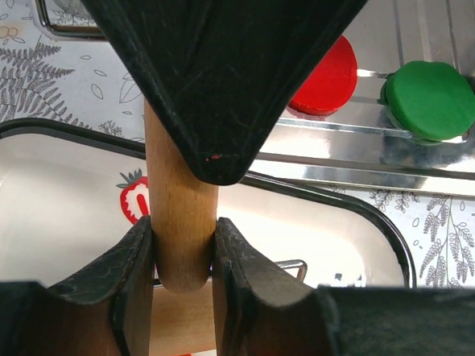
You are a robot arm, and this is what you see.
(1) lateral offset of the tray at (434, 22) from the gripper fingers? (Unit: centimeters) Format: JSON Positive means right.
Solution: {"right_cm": 18.7}
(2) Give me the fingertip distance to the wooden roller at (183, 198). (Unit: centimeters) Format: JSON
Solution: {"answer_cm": 4.5}
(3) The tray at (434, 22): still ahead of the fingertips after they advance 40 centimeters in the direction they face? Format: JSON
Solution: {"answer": false}
